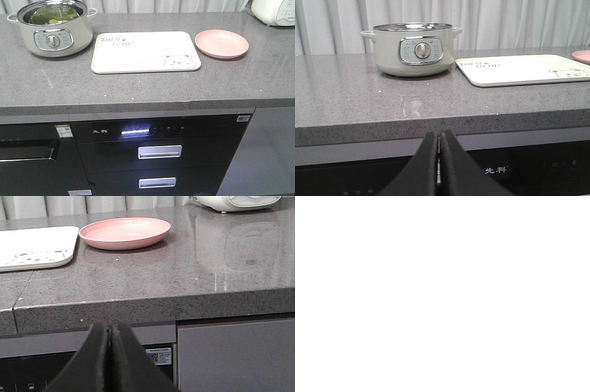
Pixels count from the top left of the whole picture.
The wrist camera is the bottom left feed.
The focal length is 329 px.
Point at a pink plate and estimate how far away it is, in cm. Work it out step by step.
Location: (125, 232)
Edge pixels: (80, 236), (169, 231)
Span in the image = sqrt((169 - 80)**2 + (236 - 231)**2) = 89 px
True span ~ 18.9 cm
Distance from the camera = focal length * true span / span in the image = 329 * 18.9 / 89 = 69.9 cm
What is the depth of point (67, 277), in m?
0.549
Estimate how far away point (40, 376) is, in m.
0.513
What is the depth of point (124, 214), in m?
1.006
